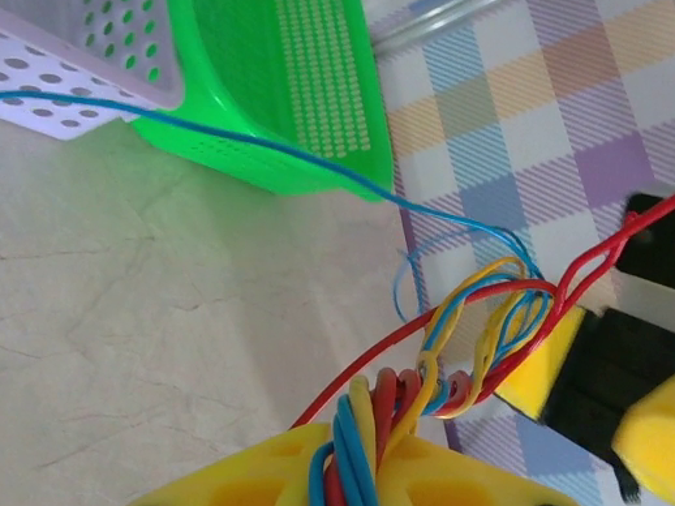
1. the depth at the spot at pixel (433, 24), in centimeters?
Close to 84.3 centimeters.
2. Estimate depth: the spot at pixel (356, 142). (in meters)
Its depth is about 0.480 meters.
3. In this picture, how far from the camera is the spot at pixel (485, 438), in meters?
It's 0.753 meters away.
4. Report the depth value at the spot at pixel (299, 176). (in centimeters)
Close to 39.5 centimeters.
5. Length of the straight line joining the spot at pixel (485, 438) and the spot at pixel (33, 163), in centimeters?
roughly 69.5 centimeters
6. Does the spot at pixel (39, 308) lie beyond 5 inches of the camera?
yes
